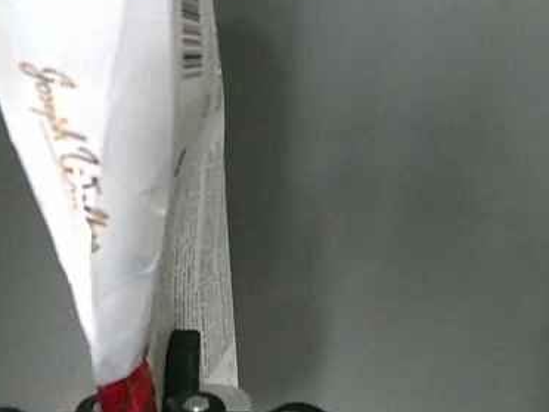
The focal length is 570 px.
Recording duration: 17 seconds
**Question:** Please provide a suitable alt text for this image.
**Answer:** White package with gold script lettering near a gripper, against a grey background.

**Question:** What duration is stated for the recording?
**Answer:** The stated duration of the recording is 17 seconds.

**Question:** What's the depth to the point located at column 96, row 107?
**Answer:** 0.088 m

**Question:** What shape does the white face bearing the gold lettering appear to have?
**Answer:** It appears roughly triangular, tapering toward the bottom.

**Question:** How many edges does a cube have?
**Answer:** A cube has twelve edges.

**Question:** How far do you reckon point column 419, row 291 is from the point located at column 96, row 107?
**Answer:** 0.226 m

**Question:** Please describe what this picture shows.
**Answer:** A white package with gold script lettering, a barcode, fine print and a red end is seen at the left beside dark gripper parts, against a plain grey surface.

